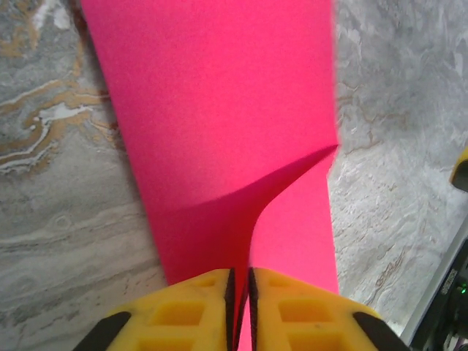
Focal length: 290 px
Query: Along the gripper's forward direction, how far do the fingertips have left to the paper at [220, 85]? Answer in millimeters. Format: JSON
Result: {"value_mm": 34}
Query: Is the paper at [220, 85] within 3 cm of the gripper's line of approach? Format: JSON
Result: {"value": false}
